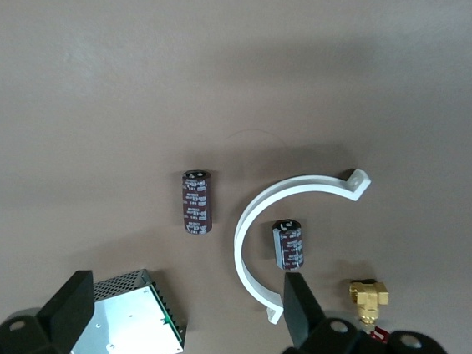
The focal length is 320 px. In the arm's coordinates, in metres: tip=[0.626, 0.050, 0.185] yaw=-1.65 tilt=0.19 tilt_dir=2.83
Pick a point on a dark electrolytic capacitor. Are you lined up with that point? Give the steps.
Dark electrolytic capacitor: pixel (195, 180)
Spot straight below the gripper: (205, 186)
Offset right in the picture: about -0.008 m
Offset up in the picture: about 0.005 m
Picture right, in the arm's axes = (cos(yaw), sin(yaw)) = (cos(-1.65), sin(-1.65)) = (-0.079, -0.997)
Picture up, in the arm's axes = (-sin(yaw), cos(yaw)) = (0.997, -0.079)
Move = offset right * picture right + offset up * picture up = -0.008 * (-0.079, -0.997) + 0.005 * (0.997, -0.079) = (0.006, 0.008) m
Goal = tip + move = (0.626, 0.050) + (0.006, 0.008) = (0.632, 0.058) m
Distance to move = sqrt(0.006^2 + 0.008^2) = 0.010 m
Lined up (within 0.02 m)? 0.010 < 0.02, so yes
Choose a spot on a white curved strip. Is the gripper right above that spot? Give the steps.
White curved strip: pixel (352, 188)
Spot straight below the gripper: (205, 186)
Offset right in the picture: about 0.147 m
Offset up in the picture: about -0.006 m
Picture right, in the arm's axes = (cos(yaw), sin(yaw)) = (cos(-1.65), sin(-1.65)) = (-0.079, -0.997)
Picture up, in the arm's axes = (-sin(yaw), cos(yaw)) = (0.997, -0.079)
Move = offset right * picture right + offset up * picture up = 0.147 * (-0.079, -0.997) + (-0.006) * (0.997, -0.079) = (-0.018, -0.146) m
Goal = tip + move = (0.626, 0.050) + (-0.018, -0.146) = (0.608, -0.096) m
Distance to move = sqrt((-0.018)^2 + (-0.146)^2) = 0.147 m
Lined up (within 0.02 m)? 0.147 >= 0.02, so no
